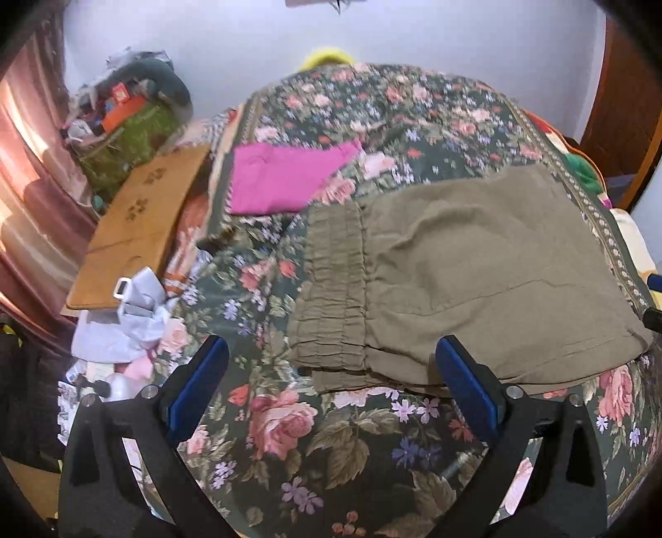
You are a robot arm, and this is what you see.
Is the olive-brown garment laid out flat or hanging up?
Laid out flat
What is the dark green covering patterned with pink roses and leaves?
It is a floral bedspread.
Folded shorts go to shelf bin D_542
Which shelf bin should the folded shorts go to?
The folded shorts should go to shelf bin D_542.
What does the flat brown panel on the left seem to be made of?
Cardboard or wood
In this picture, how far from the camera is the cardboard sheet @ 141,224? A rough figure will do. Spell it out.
forty-five centimetres
